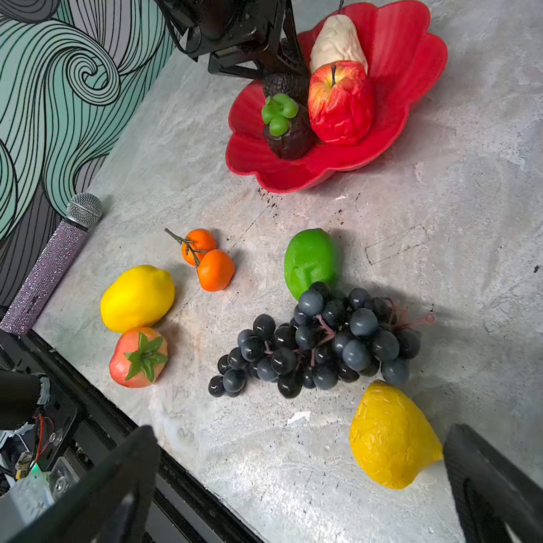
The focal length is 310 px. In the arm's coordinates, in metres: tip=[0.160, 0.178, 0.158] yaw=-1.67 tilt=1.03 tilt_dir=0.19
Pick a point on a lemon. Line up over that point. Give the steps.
Lemon: at (394, 442)
Where the gripper would land: (373, 443)
Error right in the image ≈ 0.012 m
Error up in the image ≈ 0.000 m
Image right, in the arm's axes = (cos(yaw), sin(yaw)) = (cos(-1.67), sin(-1.67)) = (-0.099, -0.995)
Image up, in the arm's axes = (-sin(yaw), cos(yaw)) = (0.995, -0.099)
Move = error right × image right + error up × image up = 0.012 × (-0.099, -0.995) + 0.000 × (0.995, -0.099) = (-0.001, -0.012) m
Goal = tip + move = (0.160, 0.178) + (-0.001, -0.012) = (0.159, 0.166) m
Distance to move = √((-0.001)² + (-0.012)²) = 0.012 m
Already lined up (within 0.02 m)? 0.012 < 0.02, so yes
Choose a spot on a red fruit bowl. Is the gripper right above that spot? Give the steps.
Red fruit bowl: at (407, 55)
Where the gripper would land: (373, 443)
Error right in the image ≈ 0.073 m
Error up in the image ≈ 0.345 m
Image right, in the arm's axes = (cos(yaw), sin(yaw)) = (cos(-1.67), sin(-1.67)) = (-0.099, -0.995)
Image up, in the arm's axes = (-sin(yaw), cos(yaw)) = (0.995, -0.099)
Move = error right × image right + error up × image up = 0.073 × (-0.099, -0.995) + 0.345 × (0.995, -0.099) = (0.336, -0.107) m
Goal = tip + move = (0.160, 0.178) + (0.336, -0.107) = (0.496, 0.071) m
Distance to move = √(0.336² + (-0.107)²) = 0.353 m
Lined up (within 0.02 m)? 0.353 ≥ 0.02, so no
